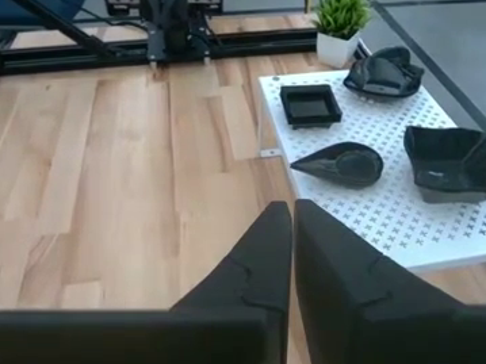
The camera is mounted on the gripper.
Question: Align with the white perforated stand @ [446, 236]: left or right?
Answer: right

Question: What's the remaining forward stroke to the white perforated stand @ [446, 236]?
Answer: 25.3 centimetres

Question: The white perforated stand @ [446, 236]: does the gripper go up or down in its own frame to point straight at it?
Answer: down

